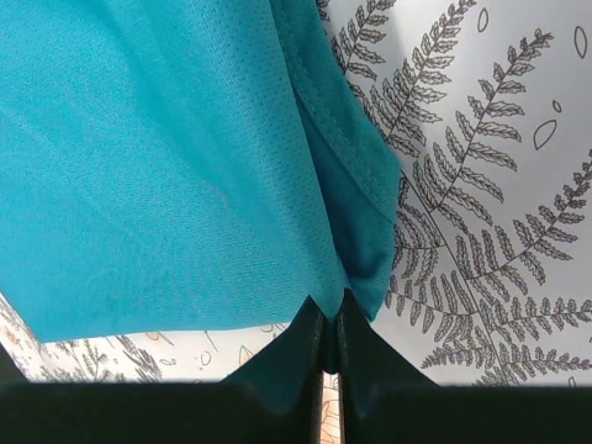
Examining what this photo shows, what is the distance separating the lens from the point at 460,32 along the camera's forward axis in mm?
118

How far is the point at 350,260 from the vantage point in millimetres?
152

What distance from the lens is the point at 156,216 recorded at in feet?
0.539

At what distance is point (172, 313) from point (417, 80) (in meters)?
0.118

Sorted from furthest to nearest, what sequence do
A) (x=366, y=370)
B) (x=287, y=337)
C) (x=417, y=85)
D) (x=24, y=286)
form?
(x=24, y=286), (x=417, y=85), (x=287, y=337), (x=366, y=370)

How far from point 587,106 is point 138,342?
23.0 centimetres

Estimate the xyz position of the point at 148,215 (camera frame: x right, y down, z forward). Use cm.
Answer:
(-4.9, -0.2, 16.6)

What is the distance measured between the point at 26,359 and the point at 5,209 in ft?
0.626

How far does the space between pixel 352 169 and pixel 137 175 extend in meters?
0.071

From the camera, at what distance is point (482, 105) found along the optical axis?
12.3cm

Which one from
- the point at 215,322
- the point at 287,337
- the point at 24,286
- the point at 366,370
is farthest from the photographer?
the point at 24,286

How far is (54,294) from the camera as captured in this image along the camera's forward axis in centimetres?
20.4

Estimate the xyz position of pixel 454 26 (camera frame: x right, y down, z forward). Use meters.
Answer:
(0.039, -0.049, 0.118)

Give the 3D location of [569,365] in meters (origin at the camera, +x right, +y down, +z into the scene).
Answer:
(0.084, 0.044, 0.141)

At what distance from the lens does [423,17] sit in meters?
0.121

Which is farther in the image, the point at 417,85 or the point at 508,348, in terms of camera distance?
the point at 508,348

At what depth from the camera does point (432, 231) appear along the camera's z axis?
145 mm

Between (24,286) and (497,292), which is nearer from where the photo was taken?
(497,292)

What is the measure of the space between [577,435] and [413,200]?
118mm

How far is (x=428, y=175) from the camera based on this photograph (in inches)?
5.45

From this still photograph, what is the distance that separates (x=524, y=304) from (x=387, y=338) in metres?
0.051

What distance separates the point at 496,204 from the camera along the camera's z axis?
0.132 metres

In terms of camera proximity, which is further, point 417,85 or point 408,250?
point 408,250
